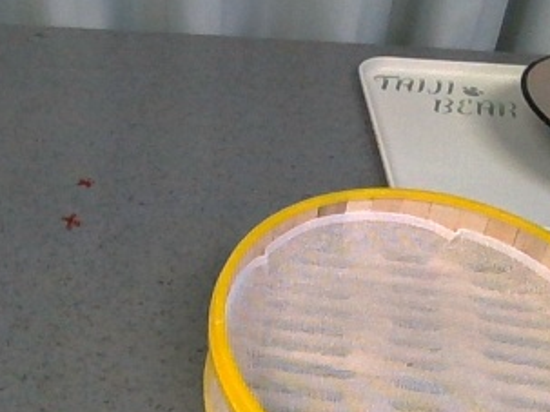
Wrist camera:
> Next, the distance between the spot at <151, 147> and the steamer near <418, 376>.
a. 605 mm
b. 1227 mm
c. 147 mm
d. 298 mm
d
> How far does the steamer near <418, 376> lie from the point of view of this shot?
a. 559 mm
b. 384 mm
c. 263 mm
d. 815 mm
b
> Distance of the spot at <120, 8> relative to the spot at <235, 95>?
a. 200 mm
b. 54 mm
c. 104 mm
a
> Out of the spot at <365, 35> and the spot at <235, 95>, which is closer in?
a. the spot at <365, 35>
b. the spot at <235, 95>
b
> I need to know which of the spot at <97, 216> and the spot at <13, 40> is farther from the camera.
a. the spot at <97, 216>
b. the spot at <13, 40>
b
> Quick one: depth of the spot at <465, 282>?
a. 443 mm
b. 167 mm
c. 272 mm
a
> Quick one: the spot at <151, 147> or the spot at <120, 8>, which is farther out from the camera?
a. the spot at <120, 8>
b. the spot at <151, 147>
a
